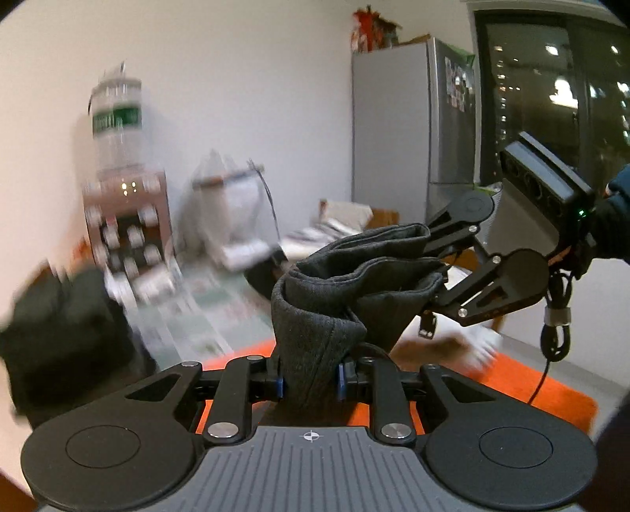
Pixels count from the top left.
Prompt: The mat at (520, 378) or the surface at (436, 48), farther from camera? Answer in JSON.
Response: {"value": "surface at (436, 48)"}

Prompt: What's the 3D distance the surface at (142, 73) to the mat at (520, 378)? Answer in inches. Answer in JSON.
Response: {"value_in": 56}

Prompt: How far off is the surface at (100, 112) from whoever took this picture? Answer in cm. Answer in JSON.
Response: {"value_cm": 63}

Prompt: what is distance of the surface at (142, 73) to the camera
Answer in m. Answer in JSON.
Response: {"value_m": 0.77}

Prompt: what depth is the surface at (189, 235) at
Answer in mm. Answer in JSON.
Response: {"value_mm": 1063}

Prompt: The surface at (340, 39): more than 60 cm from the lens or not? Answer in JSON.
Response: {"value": true}

